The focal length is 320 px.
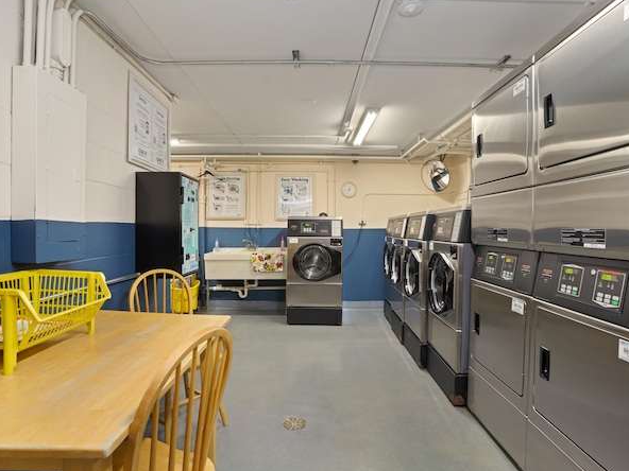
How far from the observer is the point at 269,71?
2661 millimetres

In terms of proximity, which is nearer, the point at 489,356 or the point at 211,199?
the point at 489,356

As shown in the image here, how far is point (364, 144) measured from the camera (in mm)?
4769

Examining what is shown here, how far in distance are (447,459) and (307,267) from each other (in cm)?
299

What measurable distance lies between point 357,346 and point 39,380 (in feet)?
10.0

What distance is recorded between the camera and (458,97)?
3.13m

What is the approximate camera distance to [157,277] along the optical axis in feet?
9.07

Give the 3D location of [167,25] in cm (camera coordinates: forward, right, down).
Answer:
(210, -98, -139)

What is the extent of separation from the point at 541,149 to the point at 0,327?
103 inches

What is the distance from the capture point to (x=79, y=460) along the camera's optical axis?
791 mm

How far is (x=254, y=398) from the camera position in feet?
8.30

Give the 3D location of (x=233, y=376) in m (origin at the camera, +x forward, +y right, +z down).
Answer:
(2.90, -0.73, 1.26)

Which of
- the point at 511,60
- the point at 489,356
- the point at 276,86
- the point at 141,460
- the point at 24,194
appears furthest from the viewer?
the point at 276,86

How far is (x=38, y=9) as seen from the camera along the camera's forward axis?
5.44 feet

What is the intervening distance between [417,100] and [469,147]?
1.83m

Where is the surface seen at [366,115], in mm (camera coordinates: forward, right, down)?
(3533, 576, -1349)

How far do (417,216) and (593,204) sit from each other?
7.27 ft

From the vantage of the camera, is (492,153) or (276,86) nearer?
(492,153)

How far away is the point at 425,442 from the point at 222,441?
1262 millimetres

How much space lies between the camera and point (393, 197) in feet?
18.1

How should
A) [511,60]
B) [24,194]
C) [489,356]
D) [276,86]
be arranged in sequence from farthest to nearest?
[276,86]
[511,60]
[489,356]
[24,194]

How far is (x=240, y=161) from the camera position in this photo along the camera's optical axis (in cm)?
538

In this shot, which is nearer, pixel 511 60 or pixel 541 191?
pixel 541 191
